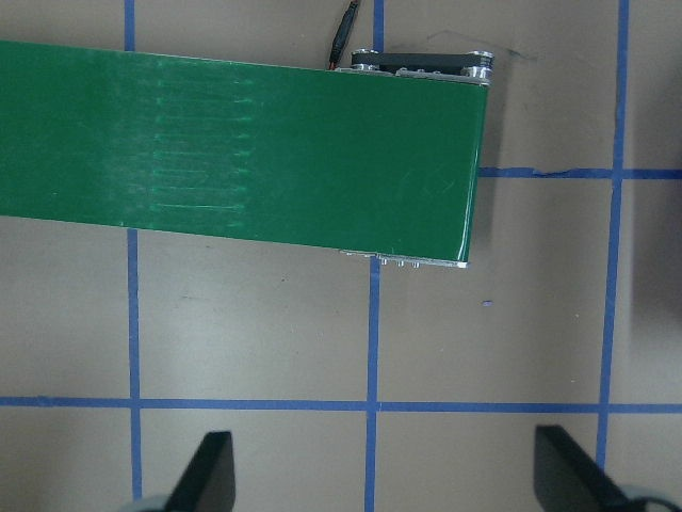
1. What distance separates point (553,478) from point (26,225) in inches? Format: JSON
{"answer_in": 20.9}
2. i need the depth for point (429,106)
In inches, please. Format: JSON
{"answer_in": 16.4}
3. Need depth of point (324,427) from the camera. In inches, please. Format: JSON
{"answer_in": 20.1}
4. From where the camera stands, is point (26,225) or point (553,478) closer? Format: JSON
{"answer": "point (553,478)"}
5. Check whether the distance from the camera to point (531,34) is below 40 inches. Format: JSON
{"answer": true}
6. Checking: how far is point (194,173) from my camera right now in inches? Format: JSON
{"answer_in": 16.6}
